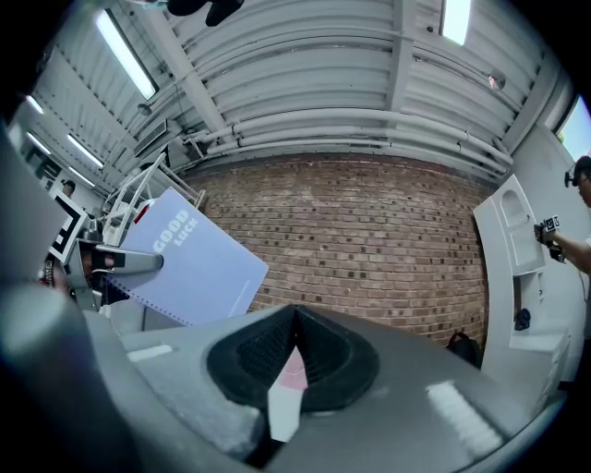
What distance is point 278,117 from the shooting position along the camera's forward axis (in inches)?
39.77

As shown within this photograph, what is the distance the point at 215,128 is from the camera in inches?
49.96

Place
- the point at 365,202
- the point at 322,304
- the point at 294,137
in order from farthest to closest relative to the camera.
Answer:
the point at 294,137 > the point at 365,202 > the point at 322,304

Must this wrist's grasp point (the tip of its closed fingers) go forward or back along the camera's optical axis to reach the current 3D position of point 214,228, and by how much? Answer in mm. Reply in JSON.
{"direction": "forward", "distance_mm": 122}

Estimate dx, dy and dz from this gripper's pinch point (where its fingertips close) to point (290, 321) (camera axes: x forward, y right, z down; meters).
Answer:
(-0.013, 0.003, 0.010)

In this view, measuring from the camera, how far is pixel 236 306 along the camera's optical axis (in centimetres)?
23.5

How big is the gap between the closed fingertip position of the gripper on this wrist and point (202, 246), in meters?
0.187

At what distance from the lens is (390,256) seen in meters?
0.860

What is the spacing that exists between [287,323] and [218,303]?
19.1 cm

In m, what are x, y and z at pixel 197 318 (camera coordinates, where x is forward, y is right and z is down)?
(0.188, -0.168, 0.141)

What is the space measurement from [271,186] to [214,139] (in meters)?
1.010

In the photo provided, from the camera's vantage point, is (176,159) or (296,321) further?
(176,159)

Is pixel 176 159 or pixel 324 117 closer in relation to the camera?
pixel 324 117

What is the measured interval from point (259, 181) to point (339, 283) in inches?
46.38

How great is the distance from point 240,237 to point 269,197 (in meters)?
0.442

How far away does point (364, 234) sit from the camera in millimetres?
952

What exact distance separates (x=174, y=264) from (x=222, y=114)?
1.988m

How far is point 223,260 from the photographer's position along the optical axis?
23.1cm

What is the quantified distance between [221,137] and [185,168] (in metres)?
0.935

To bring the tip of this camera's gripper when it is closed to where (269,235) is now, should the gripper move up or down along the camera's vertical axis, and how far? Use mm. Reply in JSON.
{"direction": "up", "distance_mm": 58}

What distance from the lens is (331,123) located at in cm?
111.5

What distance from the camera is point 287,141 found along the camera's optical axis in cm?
122.2

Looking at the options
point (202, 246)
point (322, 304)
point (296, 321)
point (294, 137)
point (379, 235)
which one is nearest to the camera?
point (296, 321)

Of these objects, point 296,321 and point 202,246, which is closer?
point 296,321

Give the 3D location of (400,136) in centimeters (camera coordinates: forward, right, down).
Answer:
(93.8, 95.5, -91.1)

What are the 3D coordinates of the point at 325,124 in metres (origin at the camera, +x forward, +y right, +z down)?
(1.131, 0.288, -1.084)

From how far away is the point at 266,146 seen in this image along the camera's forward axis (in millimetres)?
1280
